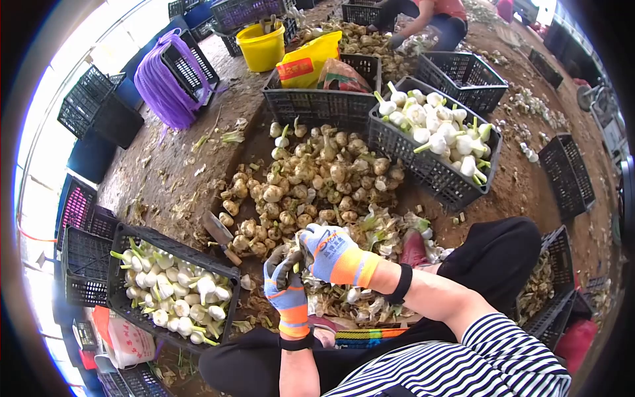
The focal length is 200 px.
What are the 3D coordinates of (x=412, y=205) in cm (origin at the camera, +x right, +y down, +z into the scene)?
(32.1, -0.8, 70.7)

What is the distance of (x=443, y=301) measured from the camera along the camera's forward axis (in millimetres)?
262

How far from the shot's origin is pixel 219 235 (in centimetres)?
67.4

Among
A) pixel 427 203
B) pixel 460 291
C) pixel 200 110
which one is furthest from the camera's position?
pixel 200 110

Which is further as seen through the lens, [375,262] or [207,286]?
[207,286]

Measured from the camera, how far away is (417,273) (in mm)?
301

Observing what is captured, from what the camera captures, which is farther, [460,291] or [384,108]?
[384,108]

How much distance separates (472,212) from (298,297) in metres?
0.72

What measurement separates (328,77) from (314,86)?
11.3 cm

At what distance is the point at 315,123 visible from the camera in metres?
0.81

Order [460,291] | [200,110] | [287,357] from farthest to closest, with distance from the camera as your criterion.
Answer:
[200,110]
[287,357]
[460,291]

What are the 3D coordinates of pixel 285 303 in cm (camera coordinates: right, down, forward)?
(-6.8, 15.9, 30.8)

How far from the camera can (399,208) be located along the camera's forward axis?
713 millimetres

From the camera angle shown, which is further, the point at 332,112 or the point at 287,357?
the point at 332,112

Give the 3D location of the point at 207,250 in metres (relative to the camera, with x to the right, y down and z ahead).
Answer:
(-0.455, 0.164, 0.676)

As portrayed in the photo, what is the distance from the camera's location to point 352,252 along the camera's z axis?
31.6 cm

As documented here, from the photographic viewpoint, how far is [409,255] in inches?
23.28

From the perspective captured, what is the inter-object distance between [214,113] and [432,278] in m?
1.07

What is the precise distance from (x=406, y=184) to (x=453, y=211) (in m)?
0.21

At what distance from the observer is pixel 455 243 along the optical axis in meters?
0.64

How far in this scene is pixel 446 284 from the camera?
0.28 meters

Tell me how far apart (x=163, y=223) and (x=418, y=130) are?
3.373 feet

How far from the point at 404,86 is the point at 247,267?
0.89 m
